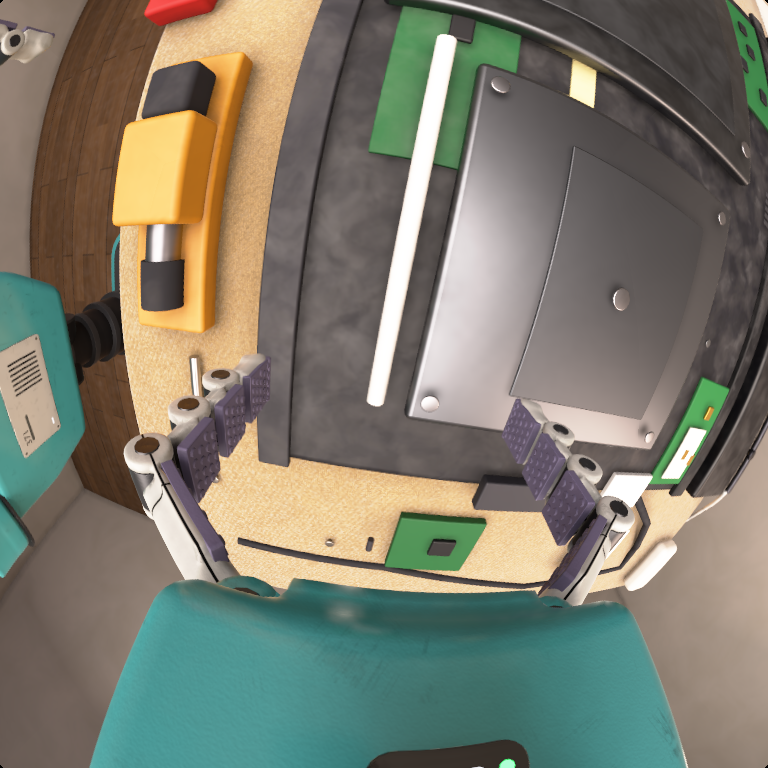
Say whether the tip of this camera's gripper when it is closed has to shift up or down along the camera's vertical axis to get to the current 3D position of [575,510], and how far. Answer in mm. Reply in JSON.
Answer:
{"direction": "down", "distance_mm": 35}

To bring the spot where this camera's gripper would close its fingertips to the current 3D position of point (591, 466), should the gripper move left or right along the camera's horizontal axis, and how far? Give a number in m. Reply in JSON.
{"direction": "right", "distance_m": 0.072}

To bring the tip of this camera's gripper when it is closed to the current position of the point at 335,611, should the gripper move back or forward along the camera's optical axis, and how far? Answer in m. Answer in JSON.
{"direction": "back", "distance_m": 0.111}

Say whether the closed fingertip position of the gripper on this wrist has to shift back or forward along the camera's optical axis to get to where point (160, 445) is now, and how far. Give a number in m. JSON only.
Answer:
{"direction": "back", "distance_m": 0.076}

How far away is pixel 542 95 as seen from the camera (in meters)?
0.19

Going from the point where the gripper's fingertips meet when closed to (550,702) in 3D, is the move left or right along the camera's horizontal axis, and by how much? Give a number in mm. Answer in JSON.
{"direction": "right", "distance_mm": 17}

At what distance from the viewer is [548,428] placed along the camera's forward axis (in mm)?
124

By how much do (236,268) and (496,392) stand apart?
12.12 inches

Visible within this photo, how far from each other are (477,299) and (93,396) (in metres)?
1.90

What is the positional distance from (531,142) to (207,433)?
1.047ft

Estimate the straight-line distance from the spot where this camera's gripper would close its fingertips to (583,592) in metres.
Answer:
0.11

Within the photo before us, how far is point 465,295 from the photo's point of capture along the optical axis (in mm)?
277

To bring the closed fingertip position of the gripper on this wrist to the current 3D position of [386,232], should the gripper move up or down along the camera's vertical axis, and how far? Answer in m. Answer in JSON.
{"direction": "up", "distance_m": 0.144}

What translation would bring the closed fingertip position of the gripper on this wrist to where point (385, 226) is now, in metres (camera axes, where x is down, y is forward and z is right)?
(-0.149, 0.122, -0.003)

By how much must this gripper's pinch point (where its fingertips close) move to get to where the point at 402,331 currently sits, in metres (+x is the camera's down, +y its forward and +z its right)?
(-0.058, 0.164, 0.014)

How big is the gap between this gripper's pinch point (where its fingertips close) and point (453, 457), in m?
0.26

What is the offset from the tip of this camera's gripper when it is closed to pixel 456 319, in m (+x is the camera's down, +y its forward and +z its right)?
(-0.065, 0.137, 0.061)

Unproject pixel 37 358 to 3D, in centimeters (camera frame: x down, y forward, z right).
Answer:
(-4.0, 30.2, -54.6)

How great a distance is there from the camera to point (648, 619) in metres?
1.24

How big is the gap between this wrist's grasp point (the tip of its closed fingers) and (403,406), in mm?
201
